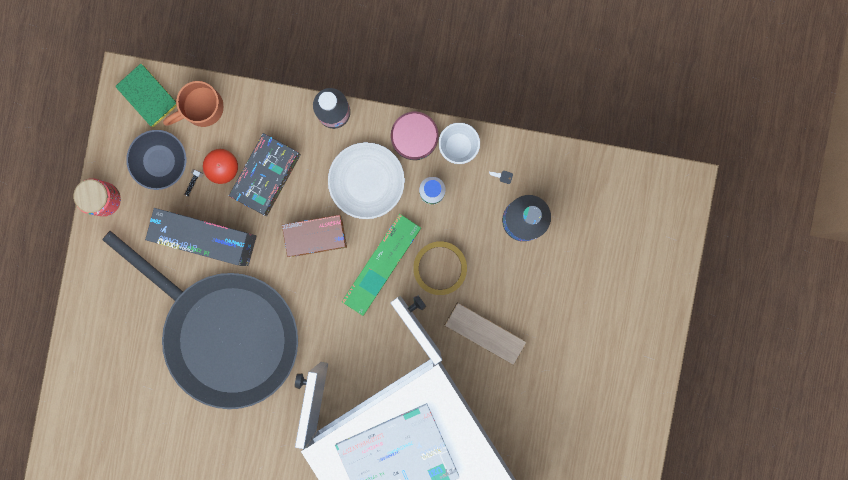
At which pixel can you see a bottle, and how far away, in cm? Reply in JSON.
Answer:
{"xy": [432, 190], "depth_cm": 344.6}

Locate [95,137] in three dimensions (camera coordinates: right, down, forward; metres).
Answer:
(-0.587, -0.183, 3.583)

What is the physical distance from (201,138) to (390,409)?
0.69 m

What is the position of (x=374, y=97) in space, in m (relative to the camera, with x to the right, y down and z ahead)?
(-0.109, -0.313, 4.403)

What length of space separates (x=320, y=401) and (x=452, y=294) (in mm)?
303

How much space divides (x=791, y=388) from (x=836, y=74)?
696 mm

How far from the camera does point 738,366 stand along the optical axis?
14.411 feet

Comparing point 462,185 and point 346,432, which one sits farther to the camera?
point 462,185

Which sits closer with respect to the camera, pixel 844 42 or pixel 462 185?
pixel 462 185

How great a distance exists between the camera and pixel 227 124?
358.3 centimetres

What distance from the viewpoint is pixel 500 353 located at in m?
3.52

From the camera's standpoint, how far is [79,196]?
343.0 centimetres

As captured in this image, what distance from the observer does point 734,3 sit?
173.51 inches

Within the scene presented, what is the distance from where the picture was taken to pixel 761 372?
439.2cm

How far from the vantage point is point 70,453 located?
357.3cm

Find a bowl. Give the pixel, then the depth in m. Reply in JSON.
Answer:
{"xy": [156, 159], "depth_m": 3.578}

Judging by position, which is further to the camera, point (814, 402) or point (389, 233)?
point (814, 402)

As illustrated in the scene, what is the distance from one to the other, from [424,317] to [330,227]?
9.55 inches

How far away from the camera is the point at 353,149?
139.97 inches
